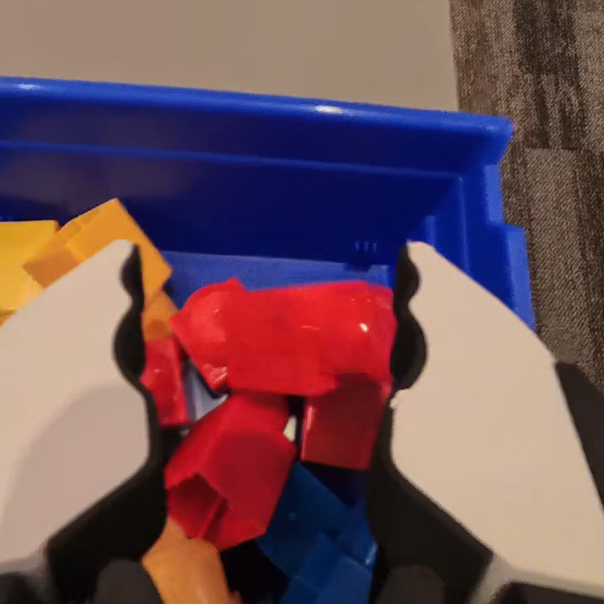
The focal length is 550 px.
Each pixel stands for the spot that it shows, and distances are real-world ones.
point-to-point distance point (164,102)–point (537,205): 109.4 centimeters
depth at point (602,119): 118.4 centimeters
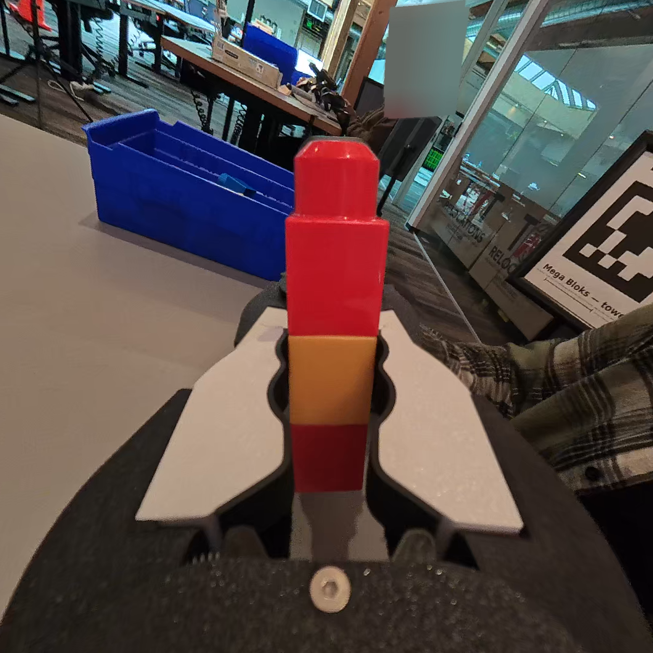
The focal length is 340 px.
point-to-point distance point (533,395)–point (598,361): 7.8 centimeters
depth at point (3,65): 292.4 centimeters
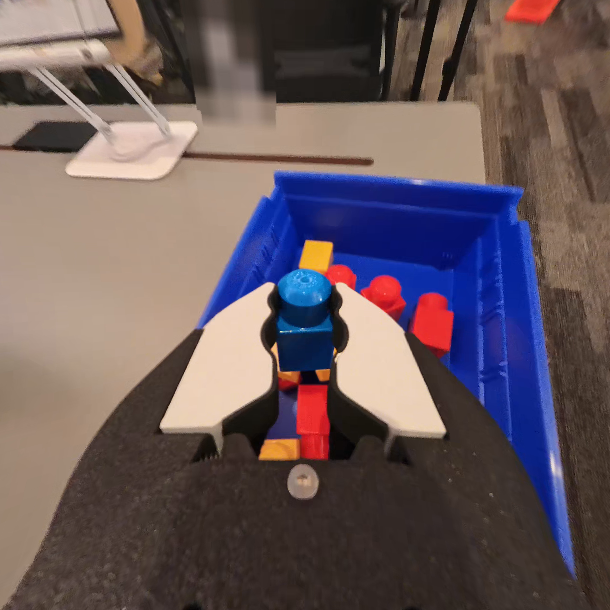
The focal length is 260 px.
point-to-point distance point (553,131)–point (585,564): 193.9 centimeters
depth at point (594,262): 105.3 centimeters
